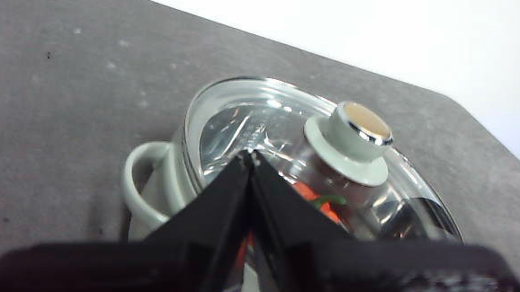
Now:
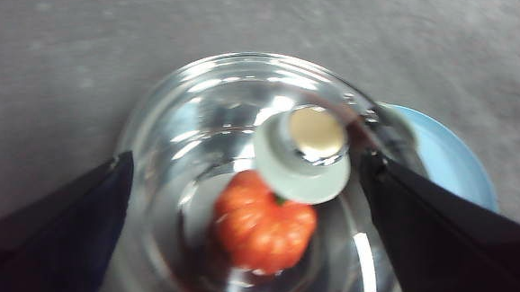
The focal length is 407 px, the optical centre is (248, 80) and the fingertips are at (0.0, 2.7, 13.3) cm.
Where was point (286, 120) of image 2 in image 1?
[341, 106]
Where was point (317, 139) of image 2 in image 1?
[367, 124]
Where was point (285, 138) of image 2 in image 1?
[342, 116]
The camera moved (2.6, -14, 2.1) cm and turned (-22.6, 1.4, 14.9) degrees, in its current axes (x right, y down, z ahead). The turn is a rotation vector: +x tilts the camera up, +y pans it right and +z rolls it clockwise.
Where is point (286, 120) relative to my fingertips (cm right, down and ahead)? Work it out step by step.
In image 1: (341, 106)
Lens distortion: small
With the camera's turn undone = (341, 106) rotated by (22.6, -1.4, -14.9) degrees = (318, -83)
Parallax in y = -83 - 120 = -203 px
Pixels from centre = -83 - 80 = -163 px
Depth = (focal length * move down - pixels from centre * move ahead) / parallax = (407 * (-14) - (-163) * 2.1) / (-203) = (-5698 - (-342.3)) / (-203) = -5355.7 / (-203) = 26.4 cm
Right of the camera = (x - centre x) * depth / focal length = (286 - 248) * 26.4 / 407 = 2.5 cm
Down from the camera = (y - centre y) * depth / focal length = (120 - 80) * 26.4 / 407 = 2.6 cm
Offset = (right, down, depth) - fingertips = (2.5, 2.6, 26.4) - (0.0, 2.7, 13.3) = (2.5, -0.1, 13.1) cm
Would closing now pinch that exact spot? no
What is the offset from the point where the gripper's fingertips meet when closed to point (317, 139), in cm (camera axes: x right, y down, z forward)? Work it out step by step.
In image 1: (367, 124)
Lens distortion: small
With the camera's turn undone = (367, 124) rotated by (22.6, -1.4, -14.9) degrees = (348, -71)
Parallax in y = -71 - 139 = -210 px
Pixels from centre = -71 - 80 = -151 px
Depth = (focal length * move down - pixels from centre * move ahead) / parallax = (407 * (-14) - (-151) * 2.1) / (-210) = (-5698 - (-317.1)) / (-210) = -5380.9 / (-210) = 25.6 cm
Right of the camera = (x - centre x) * depth / focal length = (317 - 248) * 25.6 / 407 = 4.3 cm
Down from the camera = (y - centre y) * depth / focal length = (139 - 80) * 25.6 / 407 = 3.7 cm
Offset = (right, down, depth) - fingertips = (4.3, 3.7, 25.6) - (0.0, 2.7, 13.3) = (4.3, 1.0, 12.3) cm
Would closing now pinch that exact spot? no
